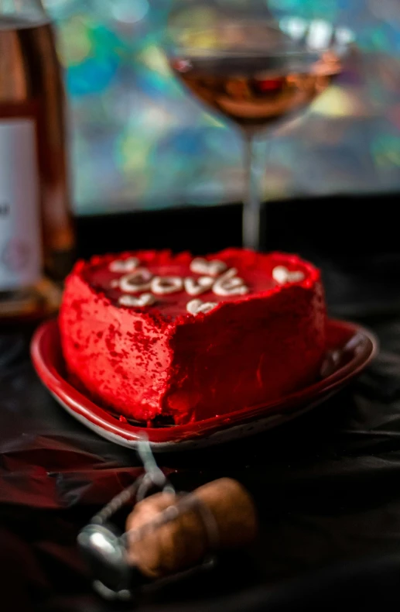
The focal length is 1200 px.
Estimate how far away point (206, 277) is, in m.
0.506
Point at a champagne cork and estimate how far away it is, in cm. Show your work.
Pixel: (188, 526)
Edges: (128, 549), (253, 503)
Span in pixels = sqrt((253 - 128)^2 + (549 - 503)^2) = 133 px
Actual span ≈ 4.4 cm
Depth = focal length * actual span / span in pixels = 1200 * 4.4 / 133 = 39.7 cm
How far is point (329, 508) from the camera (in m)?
0.440
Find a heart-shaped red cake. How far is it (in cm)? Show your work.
Pixel: (192, 330)
Edges: (62, 337), (324, 325)
Span in pixels = sqrt((324 - 62)^2 + (337 - 325)^2) = 262 px
Actual span ≈ 10.4 cm
Depth = focal length * actual span / span in pixels = 1200 * 10.4 / 262 = 47.6 cm
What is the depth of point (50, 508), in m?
0.439
